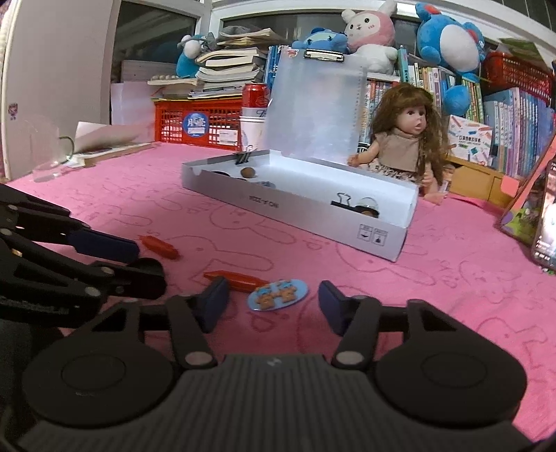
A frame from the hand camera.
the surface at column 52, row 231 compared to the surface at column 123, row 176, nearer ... The surface at column 52, row 231.
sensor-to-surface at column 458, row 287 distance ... 0.190 meters.
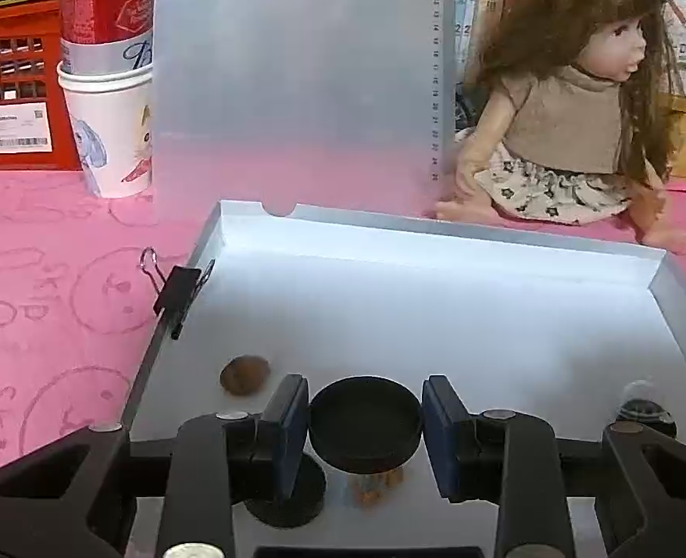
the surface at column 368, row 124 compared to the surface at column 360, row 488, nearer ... The surface at column 360, row 488.
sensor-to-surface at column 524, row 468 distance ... 0.082 meters.
